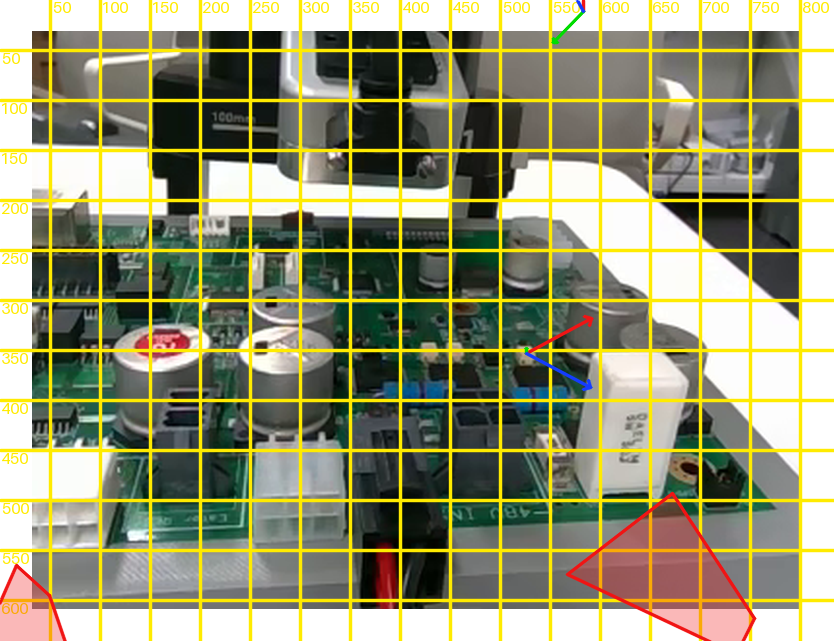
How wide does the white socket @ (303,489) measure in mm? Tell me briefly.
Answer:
About 14 mm, judging by the image.
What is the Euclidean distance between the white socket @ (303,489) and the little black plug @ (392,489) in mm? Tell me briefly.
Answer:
Around 14 mm.
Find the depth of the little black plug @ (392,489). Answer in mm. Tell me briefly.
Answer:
Depth: 115 mm.
